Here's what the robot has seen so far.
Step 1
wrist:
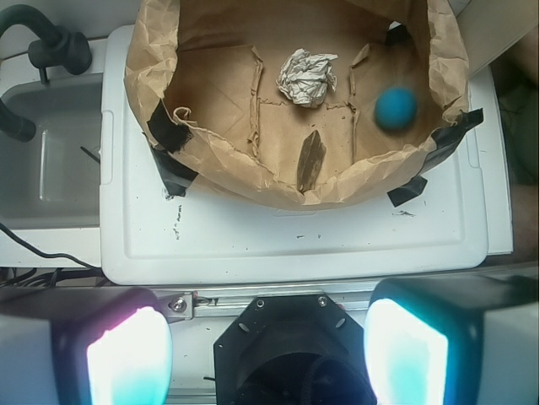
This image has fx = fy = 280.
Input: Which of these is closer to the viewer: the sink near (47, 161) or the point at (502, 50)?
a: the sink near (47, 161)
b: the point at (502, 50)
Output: b
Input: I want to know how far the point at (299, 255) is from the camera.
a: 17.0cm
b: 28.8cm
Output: b
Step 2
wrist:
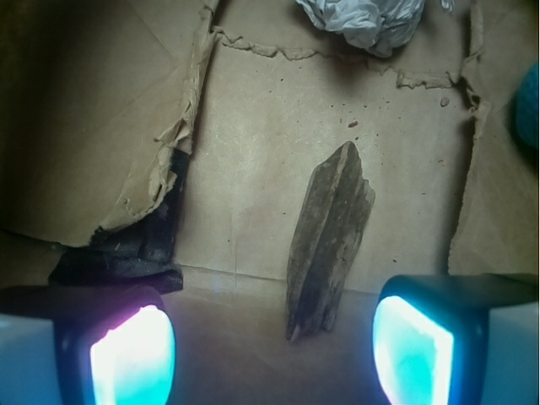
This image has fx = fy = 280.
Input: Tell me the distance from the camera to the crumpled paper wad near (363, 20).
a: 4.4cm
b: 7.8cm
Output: b
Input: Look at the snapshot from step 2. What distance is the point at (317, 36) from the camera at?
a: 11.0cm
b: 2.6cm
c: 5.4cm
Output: a
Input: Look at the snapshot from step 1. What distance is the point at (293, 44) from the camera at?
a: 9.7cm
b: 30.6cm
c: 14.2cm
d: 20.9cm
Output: b
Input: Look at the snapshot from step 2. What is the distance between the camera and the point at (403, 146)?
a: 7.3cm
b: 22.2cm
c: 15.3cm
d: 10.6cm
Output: d
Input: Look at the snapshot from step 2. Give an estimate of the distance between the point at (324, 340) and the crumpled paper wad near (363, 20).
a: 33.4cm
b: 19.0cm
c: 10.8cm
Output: c
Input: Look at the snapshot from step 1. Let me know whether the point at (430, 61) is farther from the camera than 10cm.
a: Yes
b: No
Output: a
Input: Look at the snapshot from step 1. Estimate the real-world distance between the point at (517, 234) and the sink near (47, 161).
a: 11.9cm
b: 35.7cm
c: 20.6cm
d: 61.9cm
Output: d
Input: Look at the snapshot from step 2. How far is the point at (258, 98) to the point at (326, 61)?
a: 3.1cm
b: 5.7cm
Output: a
